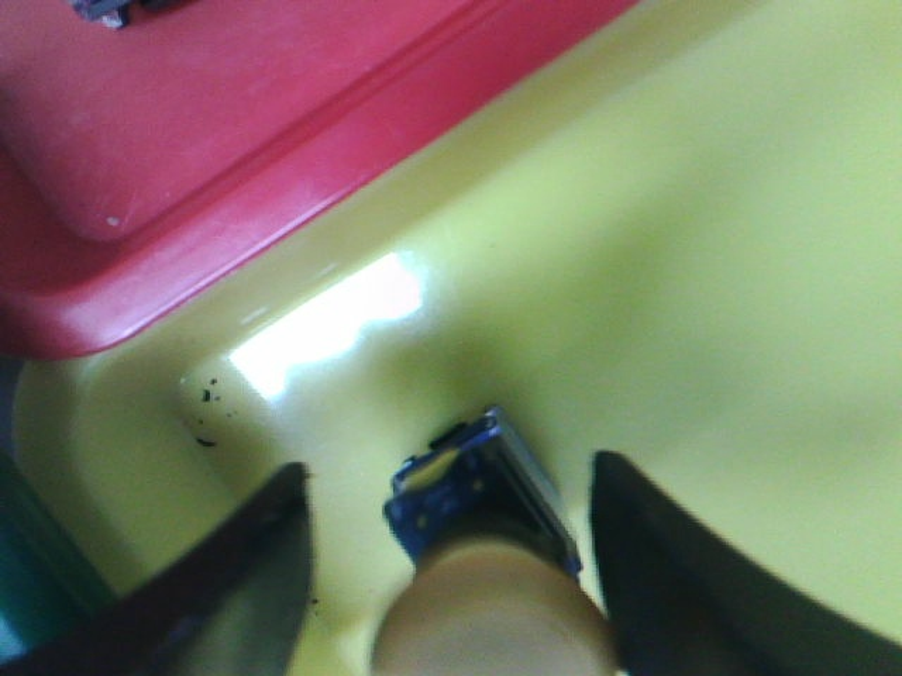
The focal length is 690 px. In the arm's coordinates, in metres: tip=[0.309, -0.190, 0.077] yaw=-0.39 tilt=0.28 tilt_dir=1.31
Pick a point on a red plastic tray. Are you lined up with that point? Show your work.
Red plastic tray: at (174, 141)
Where the gripper would land: (463, 512)
Error right in the picture ~ -0.070 m
Error up in the picture ~ 0.073 m
Picture right, in the arm's axes = (cos(yaw), sin(yaw)) = (cos(-0.39), sin(-0.39)) = (0.925, -0.380)
Picture up, in the arm's axes = (-sin(yaw), cos(yaw)) = (0.380, 0.925)
Move = error right * picture right + error up * picture up = -0.070 * (0.925, -0.380) + 0.073 * (0.380, 0.925) = (-0.037, 0.094) m
Target = tip + move = (0.309, -0.190) + (-0.037, 0.094) = (0.272, -0.096) m
Distance to move = sqrt((-0.037)**2 + 0.094**2) = 0.101 m
Lined up (within 0.02 m)? 0.101 >= 0.02, so no
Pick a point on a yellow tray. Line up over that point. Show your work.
Yellow tray: at (646, 257)
Where the gripper would land: (463, 512)
Error right in the picture ~ 0.044 m
Error up in the picture ~ 0.042 m
Picture right, in the arm's axes = (cos(yaw), sin(yaw)) = (cos(-0.39), sin(-0.39)) = (0.925, -0.380)
Picture up, in the arm's axes = (-sin(yaw), cos(yaw)) = (0.380, 0.925)
Move = error right * picture right + error up * picture up = 0.044 * (0.925, -0.380) + 0.042 * (0.380, 0.925) = (0.057, 0.022) m
Target = tip + move = (0.309, -0.190) + (0.057, 0.022) = (0.366, -0.168) m
Distance to move = sqrt(0.057**2 + 0.022**2) = 0.061 m
Lined up to begin with (within 0.02 m)? 0.061 >= 0.02, so no
